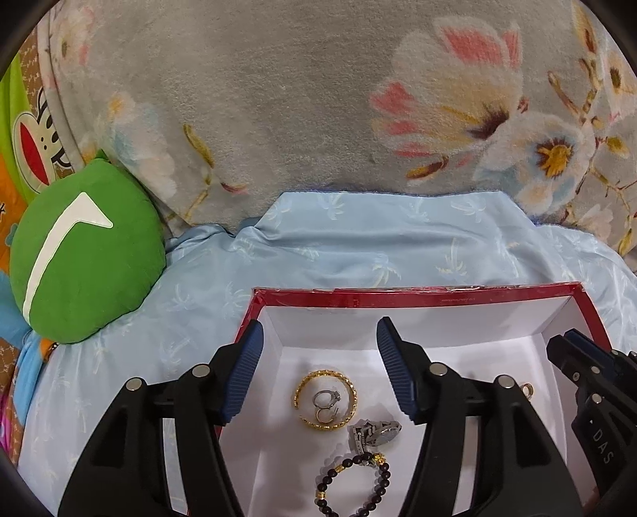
Please determine how far apart the spot at pixel (247, 360) and the spot at pixel (225, 330) are. (in millimeters)
=> Close to 176 millimeters.
Tell me how far into the scene the spot at pixel (457, 255) sits, measured from the camera. (in millimeters)
=> I'd say 252 millimeters.
Quick one: depth of the spot at pixel (225, 330) (millimeters)?
=> Maybe 248 millimeters.
Which lies at the greater depth: the spot at pixel (155, 327) or the spot at pixel (264, 291)?
=> The farther one is the spot at pixel (155, 327).
Camera-to-spot at pixel (375, 107) range (millimeters)?
=> Approximately 218 millimeters.
Give the depth of the spot at pixel (304, 97) relative to the camera. (in millimeters)
=> Close to 218 millimeters.
